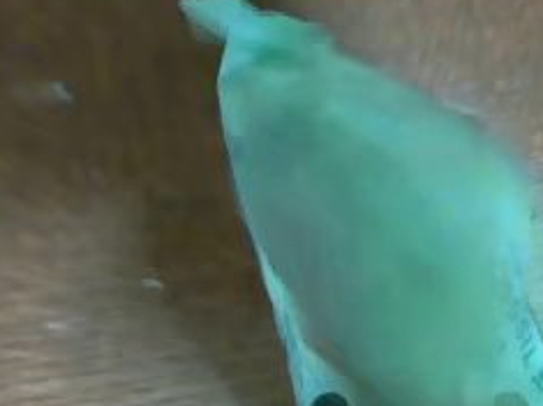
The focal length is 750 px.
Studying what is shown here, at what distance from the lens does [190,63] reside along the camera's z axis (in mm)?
116

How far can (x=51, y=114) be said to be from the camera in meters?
0.112

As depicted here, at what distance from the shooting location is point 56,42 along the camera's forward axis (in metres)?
0.110

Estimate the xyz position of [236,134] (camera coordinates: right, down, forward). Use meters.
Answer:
(-0.005, -0.010, 0.116)

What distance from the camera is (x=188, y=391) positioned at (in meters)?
0.131

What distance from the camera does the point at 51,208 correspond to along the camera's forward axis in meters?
0.116

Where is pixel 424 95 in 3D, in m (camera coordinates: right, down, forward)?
(0.027, -0.019, 0.129)

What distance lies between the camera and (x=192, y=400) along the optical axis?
0.132 metres

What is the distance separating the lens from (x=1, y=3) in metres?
0.106

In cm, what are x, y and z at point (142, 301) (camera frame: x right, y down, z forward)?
(-1.9, 1.5, 12.4)

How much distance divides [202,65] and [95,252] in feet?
0.106

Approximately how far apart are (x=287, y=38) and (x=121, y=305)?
49 millimetres

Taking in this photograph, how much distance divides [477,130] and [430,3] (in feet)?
0.082

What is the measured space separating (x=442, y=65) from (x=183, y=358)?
66mm

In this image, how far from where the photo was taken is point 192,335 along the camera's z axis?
5.06 inches

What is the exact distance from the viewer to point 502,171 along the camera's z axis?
0.136 meters
